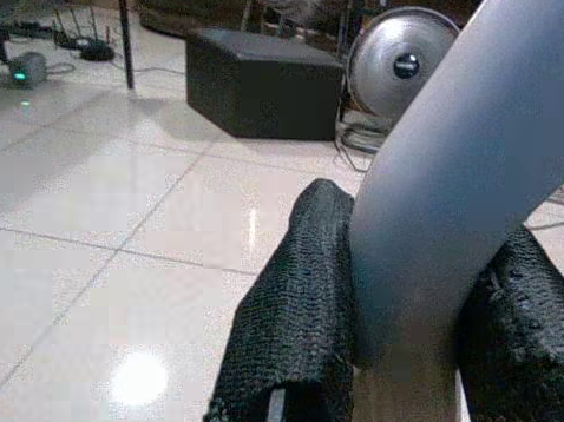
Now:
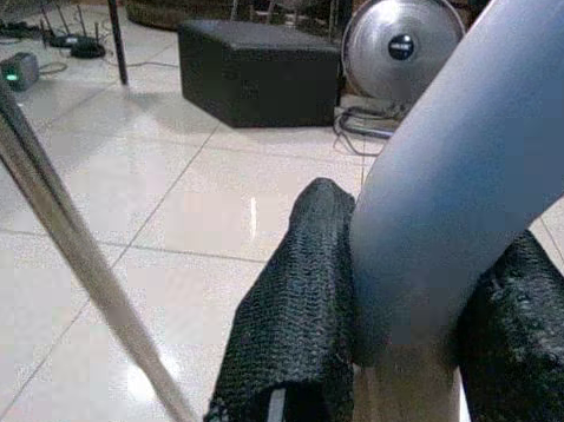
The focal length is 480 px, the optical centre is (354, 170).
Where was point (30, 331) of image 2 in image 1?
[13, 331]
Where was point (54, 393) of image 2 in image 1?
[32, 396]
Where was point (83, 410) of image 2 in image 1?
[59, 416]
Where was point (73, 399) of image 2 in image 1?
[51, 403]
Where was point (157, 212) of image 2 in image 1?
[153, 217]
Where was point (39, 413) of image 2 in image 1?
[14, 416]
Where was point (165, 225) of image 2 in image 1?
[160, 231]
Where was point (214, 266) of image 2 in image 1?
[205, 275]
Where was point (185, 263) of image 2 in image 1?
[177, 270]
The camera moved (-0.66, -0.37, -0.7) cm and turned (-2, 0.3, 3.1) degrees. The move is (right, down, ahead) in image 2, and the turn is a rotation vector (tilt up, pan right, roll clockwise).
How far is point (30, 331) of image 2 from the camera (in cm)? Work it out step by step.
In image 1: (13, 331)
Lens distortion: small
Corrected for the turn = (13, 331) rotated by (2, -0.3, -3.1) degrees = (22, 331)
Shift in x = 22 - 30 = -8 px, too small to triangulate
Depth: about 80.2 cm
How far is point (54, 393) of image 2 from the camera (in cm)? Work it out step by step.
In image 1: (32, 396)
Lens distortion: small
Corrected for the turn = (32, 396) rotated by (2, -0.3, -3.1) degrees = (46, 393)
Shift in x = 46 - 54 = -8 px, too small to triangulate
Depth: about 71.3 cm
